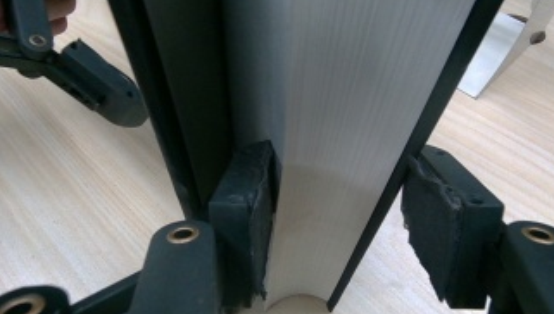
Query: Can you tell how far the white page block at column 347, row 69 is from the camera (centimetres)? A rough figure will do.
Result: It's roughly 6 cm from the lens.
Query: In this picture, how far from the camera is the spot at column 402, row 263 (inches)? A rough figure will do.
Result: The spot at column 402, row 263 sits about 8 in away.
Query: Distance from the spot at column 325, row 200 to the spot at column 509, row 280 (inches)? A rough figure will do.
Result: I get 2 in.
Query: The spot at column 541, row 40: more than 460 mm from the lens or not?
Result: no
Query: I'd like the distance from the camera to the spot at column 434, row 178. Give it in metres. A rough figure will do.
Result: The camera is 0.08 m from the spot at column 434, row 178.
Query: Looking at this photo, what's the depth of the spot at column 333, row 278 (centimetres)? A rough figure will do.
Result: About 17 cm.
